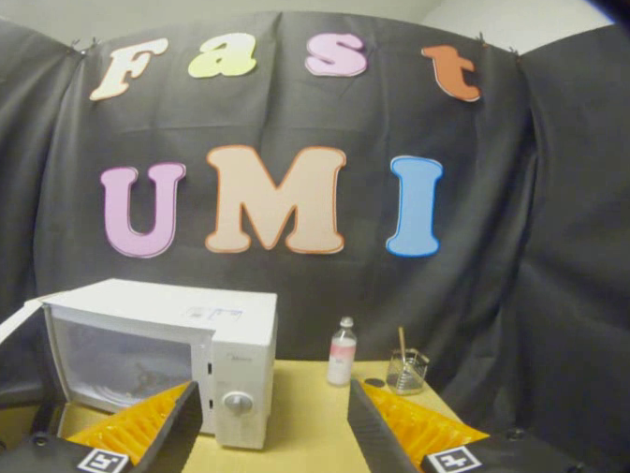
Along the viewing direction, how far away is the small bottle at pixel (342,353)? [centimetres]

59.3

Estimate depth: pixel (121,401). [centimetres]

33.2

Need the closer of pixel (249,223) and pixel (135,361) to the camera.

pixel (135,361)

